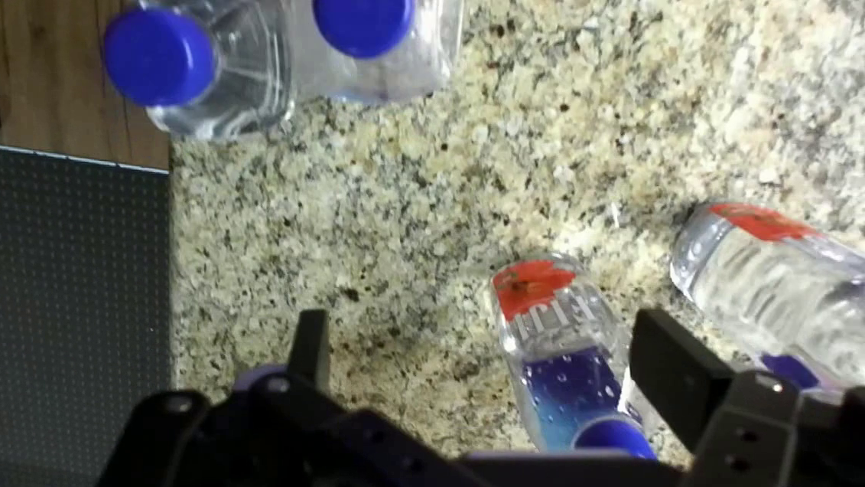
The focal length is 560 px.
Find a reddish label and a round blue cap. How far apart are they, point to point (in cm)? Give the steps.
Reddish label: pixel (530, 280), depth ≈ 32.9 cm
Round blue cap: pixel (363, 25), depth ≈ 16.2 cm
Difference in the image plane ≈ 11.9 cm
Depth difference = 32.9 - 16.2 = 16.7 cm
Distance = √(difference in the image plane² + depth difference²) = √(11.9² + 16.7²) = 20.5 cm
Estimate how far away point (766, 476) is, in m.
0.082
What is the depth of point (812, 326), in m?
0.238
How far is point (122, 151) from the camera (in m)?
1.250
